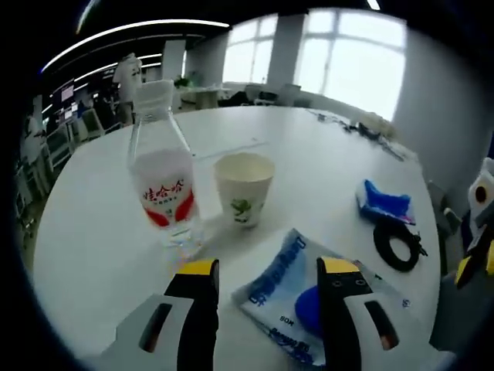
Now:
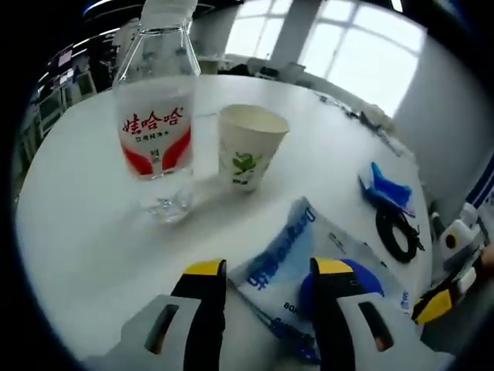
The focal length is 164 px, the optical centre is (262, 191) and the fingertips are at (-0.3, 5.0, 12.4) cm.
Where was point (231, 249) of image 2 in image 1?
[236, 277]
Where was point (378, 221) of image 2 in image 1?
[376, 235]
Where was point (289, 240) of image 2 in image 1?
[283, 266]
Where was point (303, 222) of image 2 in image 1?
[295, 250]
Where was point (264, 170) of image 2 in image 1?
[260, 208]
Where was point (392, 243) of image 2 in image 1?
[390, 254]
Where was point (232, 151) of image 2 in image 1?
[229, 198]
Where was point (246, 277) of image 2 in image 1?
[247, 296]
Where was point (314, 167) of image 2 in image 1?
[311, 194]
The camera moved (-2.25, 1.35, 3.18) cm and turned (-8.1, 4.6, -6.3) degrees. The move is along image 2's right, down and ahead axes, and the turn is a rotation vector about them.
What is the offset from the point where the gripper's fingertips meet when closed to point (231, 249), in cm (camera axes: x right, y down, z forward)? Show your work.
Match in image 1: (236, 277)
Lens distortion: too large to triangulate
Depth ≈ 13.7 cm
Right of the camera ≈ -2.8 cm
Down from the camera ≈ 5.1 cm
Offset = (right, down, depth) - fingertips = (-2.8, 5.1, 13.7) - (-0.3, 5.0, 12.4) = (-2.5, 0.1, 1.3) cm
Is that point where the fingertips would close? maybe
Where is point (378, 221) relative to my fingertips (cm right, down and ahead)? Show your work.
Match in image 1: (376, 235)
Lens distortion: too large to triangulate
Depth ≈ 21.4 cm
Right of the camera ≈ 18.7 cm
Down from the camera ≈ 4.9 cm
Offset = (right, down, depth) - fingertips = (18.7, 4.9, 21.4) - (-0.3, 5.0, 12.4) = (19.0, -0.1, 9.0) cm
Is that point where the fingertips would close? no
